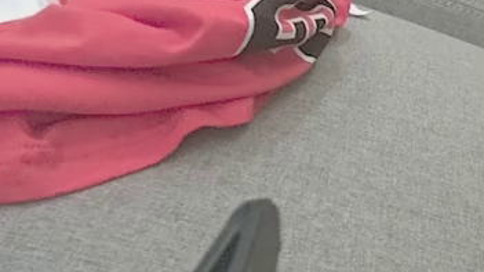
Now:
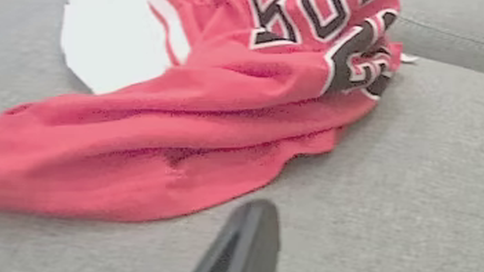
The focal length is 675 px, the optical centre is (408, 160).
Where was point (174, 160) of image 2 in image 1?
[37, 128]
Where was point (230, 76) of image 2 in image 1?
[121, 23]
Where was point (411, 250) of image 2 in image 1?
[332, 256]
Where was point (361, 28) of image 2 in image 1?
out of view
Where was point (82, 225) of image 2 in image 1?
out of view
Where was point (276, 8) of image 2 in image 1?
out of view
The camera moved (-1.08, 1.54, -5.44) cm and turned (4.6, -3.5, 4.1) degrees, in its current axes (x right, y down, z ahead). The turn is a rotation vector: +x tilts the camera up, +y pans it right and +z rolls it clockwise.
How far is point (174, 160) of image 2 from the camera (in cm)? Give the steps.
Match in image 1: (37, 128)
Lens distortion: small
With the camera's turn undone = (37, 128) rotated by (-4.6, 3.5, -4.1) degrees = (89, 207)
Shift in x = 89 − 174 = -85 px
Pixels from centre = 89 − 408 = -319 px
Depth = (focal length × move right − pixels from centre × move ahead) / shift = (675 × (-1.08) − (-319) × (-5.44)) / (-85) = (-729 − 1735.36) / (-85) = -2464.36 / (-85) = 29.0 cm
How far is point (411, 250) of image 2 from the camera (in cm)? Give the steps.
Match in image 1: (332, 256)
Lens distortion: small
With the camera's turn undone = (332, 256) rotated by (-4.6, 3.5, -4.1) degrees = (382, 315)
Shift in y = 315 − 250 = 65 px
Pixels from centre = 315 − 160 = 155 px
Depth = (focal length × move down − pixels from centre × move ahead) / shift = (675 × 1.54 − 155 × (-5.44)) / 65 = (1039.5 − (-843.2)) / 65 = 1882.7 / 65 = 29.0 cm
